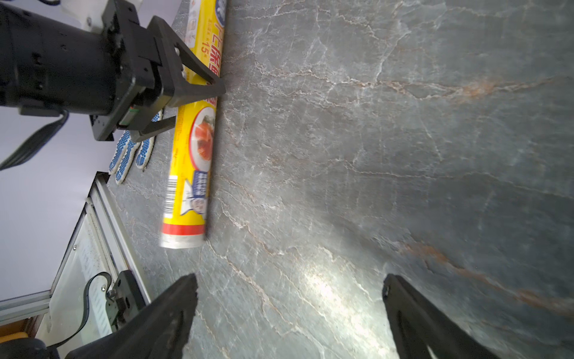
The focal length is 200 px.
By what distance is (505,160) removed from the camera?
114 mm

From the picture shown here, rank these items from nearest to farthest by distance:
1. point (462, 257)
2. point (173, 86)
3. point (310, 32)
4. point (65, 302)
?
point (462, 257)
point (173, 86)
point (310, 32)
point (65, 302)

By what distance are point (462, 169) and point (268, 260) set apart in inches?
6.11

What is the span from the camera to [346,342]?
0.463 ft

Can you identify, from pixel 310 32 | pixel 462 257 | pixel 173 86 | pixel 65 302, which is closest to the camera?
pixel 462 257

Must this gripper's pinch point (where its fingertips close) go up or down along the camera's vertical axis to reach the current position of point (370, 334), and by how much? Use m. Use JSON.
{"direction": "down", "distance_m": 0.048}

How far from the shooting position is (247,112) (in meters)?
0.216

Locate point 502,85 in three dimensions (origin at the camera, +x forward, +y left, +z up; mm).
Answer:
(119, -128, 50)

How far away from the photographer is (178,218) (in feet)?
0.652

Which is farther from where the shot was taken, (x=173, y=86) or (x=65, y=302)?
(x=65, y=302)

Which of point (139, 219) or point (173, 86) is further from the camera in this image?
point (139, 219)

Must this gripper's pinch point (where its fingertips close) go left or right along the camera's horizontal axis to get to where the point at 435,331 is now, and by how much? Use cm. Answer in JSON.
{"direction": "right", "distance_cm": 4.5}

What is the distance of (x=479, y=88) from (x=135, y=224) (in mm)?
406

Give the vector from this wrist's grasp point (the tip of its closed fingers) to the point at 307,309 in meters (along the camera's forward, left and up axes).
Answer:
(0.063, -0.015, -0.047)

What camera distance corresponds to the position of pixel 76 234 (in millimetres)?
401

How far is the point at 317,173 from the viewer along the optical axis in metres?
0.168

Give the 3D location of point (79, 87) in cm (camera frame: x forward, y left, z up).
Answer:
(12.9, 13.3, 5.3)

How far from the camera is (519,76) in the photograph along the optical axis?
4.56 inches

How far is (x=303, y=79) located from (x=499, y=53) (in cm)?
13.2

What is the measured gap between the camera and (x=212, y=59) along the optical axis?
0.224 meters

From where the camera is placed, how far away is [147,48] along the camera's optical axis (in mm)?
142

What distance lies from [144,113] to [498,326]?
261 mm

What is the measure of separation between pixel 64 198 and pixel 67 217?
0.042 m

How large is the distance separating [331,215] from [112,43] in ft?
0.644

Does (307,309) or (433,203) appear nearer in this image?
(433,203)

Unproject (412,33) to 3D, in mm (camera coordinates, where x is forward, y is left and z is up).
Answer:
(147, -92, 97)

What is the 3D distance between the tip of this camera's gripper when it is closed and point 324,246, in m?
0.069
